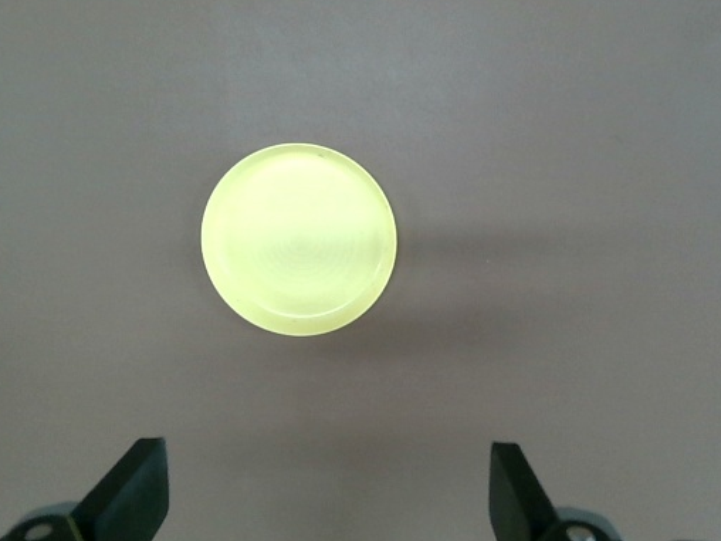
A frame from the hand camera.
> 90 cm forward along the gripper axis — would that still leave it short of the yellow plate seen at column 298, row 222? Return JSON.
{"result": false}
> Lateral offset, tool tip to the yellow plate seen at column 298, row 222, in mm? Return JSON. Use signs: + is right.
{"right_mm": -55}
